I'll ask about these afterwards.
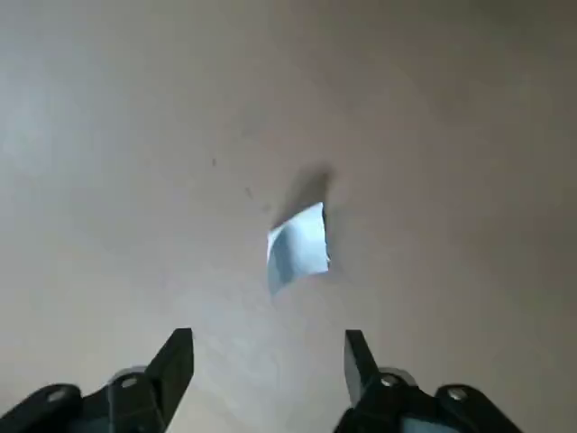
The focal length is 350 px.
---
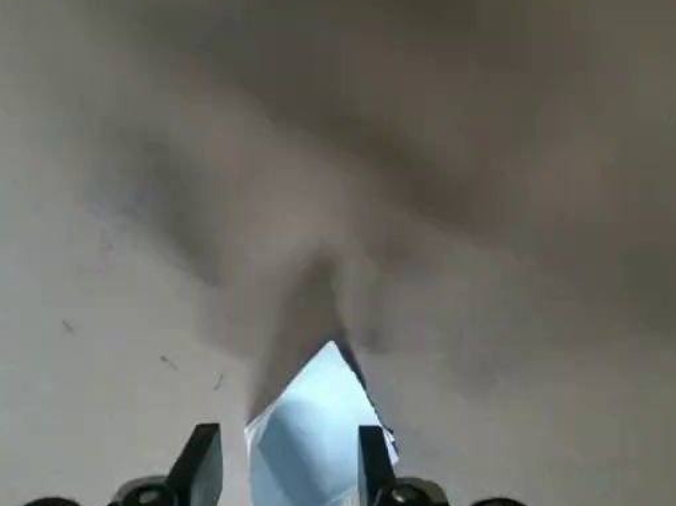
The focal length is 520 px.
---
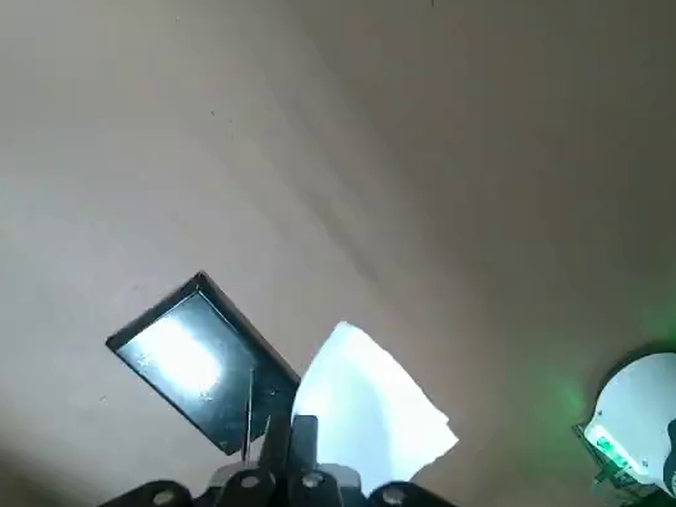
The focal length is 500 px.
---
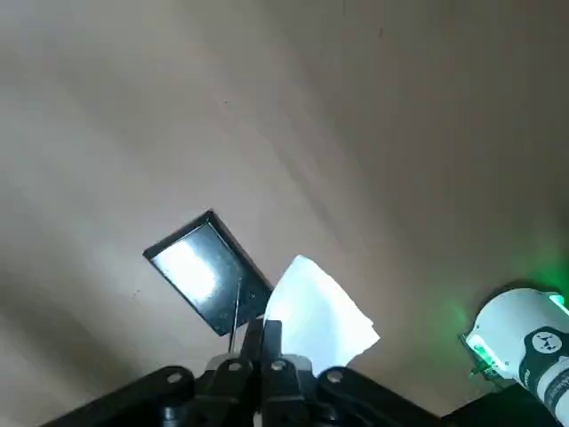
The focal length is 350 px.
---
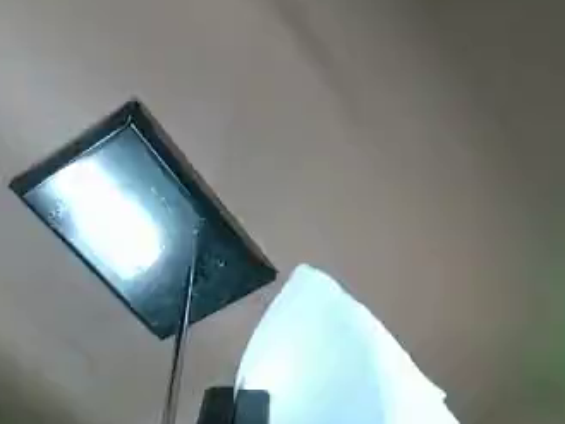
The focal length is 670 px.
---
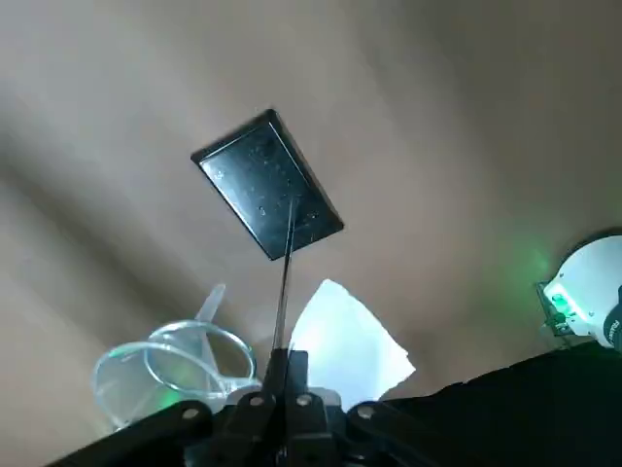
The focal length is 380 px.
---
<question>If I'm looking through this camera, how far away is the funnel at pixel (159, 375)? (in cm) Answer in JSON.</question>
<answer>{"value_cm": 27.7}</answer>
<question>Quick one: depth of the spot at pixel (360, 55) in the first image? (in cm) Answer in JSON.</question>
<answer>{"value_cm": 24.9}</answer>
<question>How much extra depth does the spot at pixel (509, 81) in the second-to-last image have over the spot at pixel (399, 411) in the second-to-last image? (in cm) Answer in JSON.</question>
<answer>{"value_cm": 35.5}</answer>
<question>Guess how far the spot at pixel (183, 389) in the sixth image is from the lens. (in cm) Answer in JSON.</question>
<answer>{"value_cm": 28.1}</answer>
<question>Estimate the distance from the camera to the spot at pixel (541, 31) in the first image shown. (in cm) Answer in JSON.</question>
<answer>{"value_cm": 23.3}</answer>
